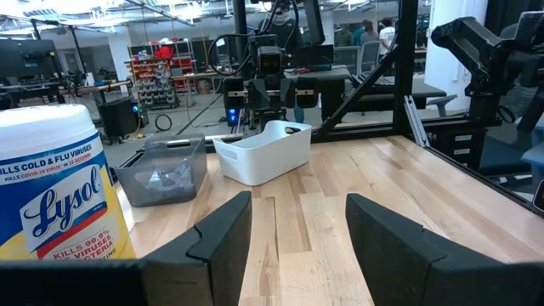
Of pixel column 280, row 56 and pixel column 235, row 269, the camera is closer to pixel column 235, row 269.
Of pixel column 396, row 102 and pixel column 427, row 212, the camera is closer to pixel column 427, row 212.
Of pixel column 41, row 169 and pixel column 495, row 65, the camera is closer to pixel column 41, row 169.
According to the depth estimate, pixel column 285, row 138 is 547 millimetres from the camera.
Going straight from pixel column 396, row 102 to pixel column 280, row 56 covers 402 millimetres.
